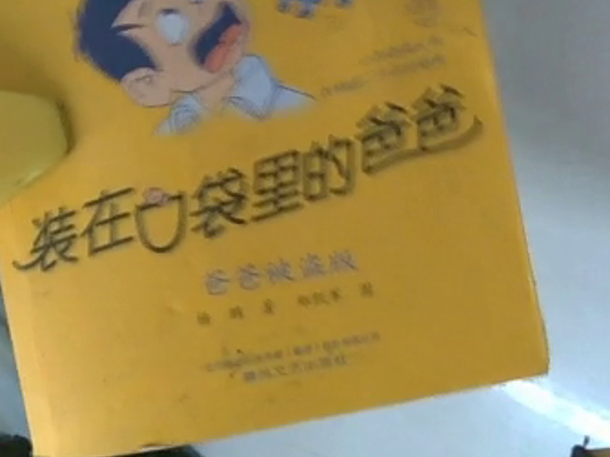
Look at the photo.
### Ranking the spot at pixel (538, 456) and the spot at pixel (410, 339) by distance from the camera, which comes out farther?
the spot at pixel (538, 456)

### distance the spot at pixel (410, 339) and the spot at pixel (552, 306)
About 127 mm.

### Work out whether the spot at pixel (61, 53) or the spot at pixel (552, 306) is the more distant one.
It's the spot at pixel (552, 306).

